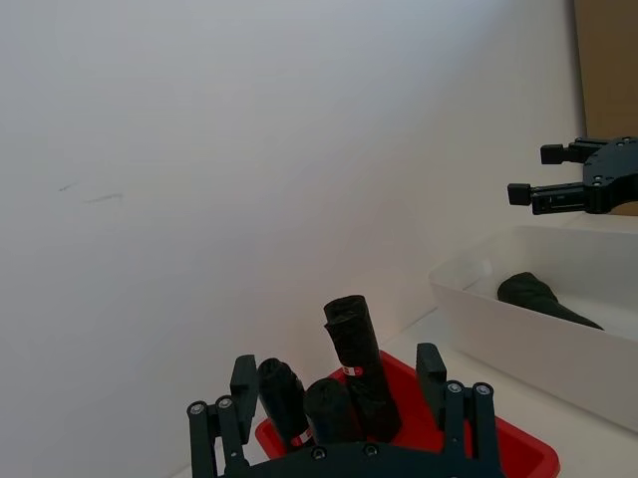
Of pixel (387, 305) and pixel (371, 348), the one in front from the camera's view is pixel (371, 348).
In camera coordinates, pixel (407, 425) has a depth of 441 mm.
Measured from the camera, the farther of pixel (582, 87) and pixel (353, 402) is pixel (582, 87).
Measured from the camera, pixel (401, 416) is 448 mm away.
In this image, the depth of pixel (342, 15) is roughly 529 mm.
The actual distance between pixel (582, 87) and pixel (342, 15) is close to 556 mm.
